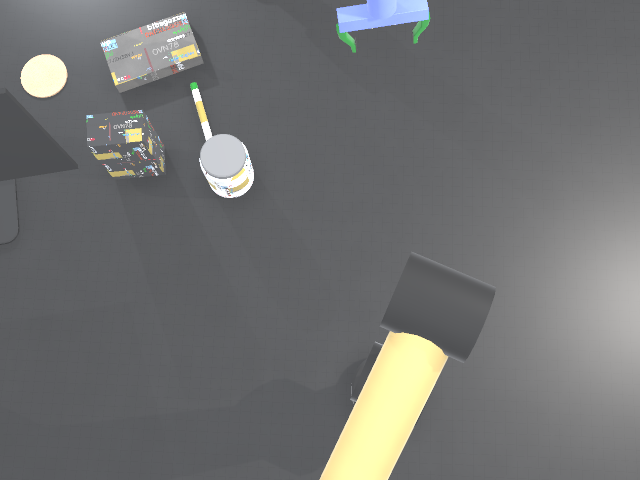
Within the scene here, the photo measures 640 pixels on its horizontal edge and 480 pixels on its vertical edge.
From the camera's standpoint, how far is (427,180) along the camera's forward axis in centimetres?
152.2

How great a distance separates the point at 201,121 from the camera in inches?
60.93

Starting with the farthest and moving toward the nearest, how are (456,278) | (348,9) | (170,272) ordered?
(170,272), (348,9), (456,278)

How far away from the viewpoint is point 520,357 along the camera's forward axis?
144.0cm

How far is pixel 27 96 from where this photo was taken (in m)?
1.580

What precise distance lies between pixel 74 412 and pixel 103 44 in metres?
0.694

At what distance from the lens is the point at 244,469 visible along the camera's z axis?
1.404 m

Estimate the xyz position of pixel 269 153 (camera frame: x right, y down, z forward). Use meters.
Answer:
(-0.096, -0.164, 1.541)

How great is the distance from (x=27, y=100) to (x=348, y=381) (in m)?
0.822

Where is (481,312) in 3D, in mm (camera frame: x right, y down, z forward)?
(183, 82, 917)

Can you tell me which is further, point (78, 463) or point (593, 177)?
point (593, 177)

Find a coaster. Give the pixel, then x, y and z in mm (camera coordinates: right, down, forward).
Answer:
[44,76], at (-538, -319, 1585)

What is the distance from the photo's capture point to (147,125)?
4.612 feet

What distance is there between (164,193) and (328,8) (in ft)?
1.612

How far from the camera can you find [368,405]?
3.181 feet

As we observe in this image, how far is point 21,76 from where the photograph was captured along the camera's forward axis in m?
1.587

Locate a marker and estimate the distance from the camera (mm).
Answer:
[201,110], 1551 mm

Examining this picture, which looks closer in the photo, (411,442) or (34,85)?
(411,442)

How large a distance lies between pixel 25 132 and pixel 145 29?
1.381ft
